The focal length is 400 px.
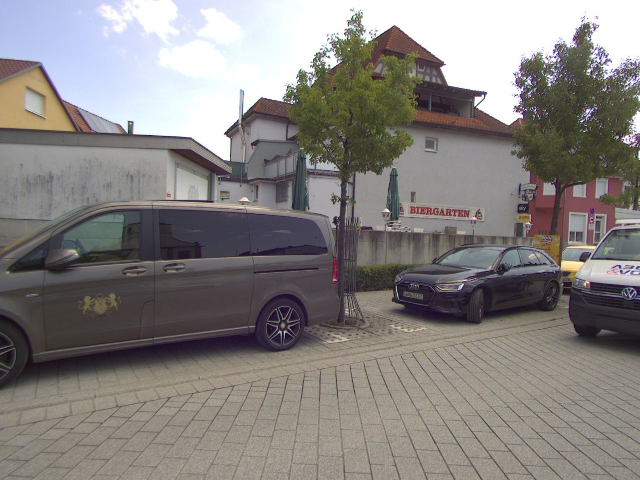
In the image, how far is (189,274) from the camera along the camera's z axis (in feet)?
15.2

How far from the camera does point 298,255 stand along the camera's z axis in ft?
18.0

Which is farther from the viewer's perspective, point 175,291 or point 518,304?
point 518,304

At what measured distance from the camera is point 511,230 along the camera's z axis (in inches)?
835

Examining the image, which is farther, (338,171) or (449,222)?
(449,222)

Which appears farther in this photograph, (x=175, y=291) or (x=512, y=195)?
(x=512, y=195)

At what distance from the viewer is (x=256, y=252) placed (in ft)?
16.6

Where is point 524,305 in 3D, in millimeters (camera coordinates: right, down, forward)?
(4754, 1468, 9501)

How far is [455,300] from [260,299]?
391cm

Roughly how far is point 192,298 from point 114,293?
85 centimetres

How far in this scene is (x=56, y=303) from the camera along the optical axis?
3.95m

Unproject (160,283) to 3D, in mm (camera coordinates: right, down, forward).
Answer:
(-1817, 472, 4459)

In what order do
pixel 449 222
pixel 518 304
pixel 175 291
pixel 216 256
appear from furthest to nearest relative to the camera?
pixel 449 222 → pixel 518 304 → pixel 216 256 → pixel 175 291

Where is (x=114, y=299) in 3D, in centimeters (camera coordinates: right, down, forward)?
(-222, 61, 422)

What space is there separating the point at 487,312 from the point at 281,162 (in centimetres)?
1538

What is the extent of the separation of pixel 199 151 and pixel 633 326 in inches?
369

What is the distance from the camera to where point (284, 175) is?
2187 cm

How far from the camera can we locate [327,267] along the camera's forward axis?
229 inches

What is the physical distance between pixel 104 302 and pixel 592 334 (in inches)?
292

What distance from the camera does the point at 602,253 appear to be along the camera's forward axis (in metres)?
7.49

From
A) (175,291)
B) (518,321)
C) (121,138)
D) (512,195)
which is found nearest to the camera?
(175,291)

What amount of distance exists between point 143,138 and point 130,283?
5.38 meters

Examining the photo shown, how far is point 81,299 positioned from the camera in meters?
4.03
